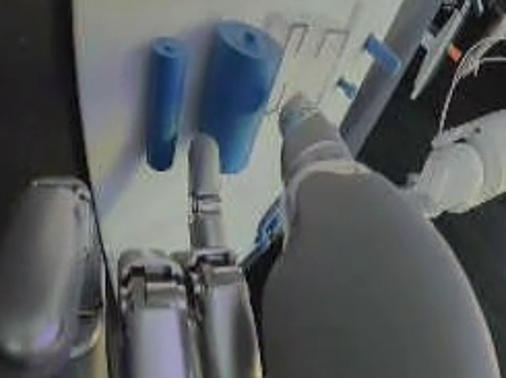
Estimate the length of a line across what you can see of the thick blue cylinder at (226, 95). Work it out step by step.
Physical span ≈ 3.1 cm
Opposite edges: (203, 88), (264, 108)
Span in pixels = √((264 - 203)² + (108 - 88)²) = 64 px
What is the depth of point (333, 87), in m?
0.277
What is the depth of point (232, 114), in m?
0.130
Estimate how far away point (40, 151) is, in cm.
8.9
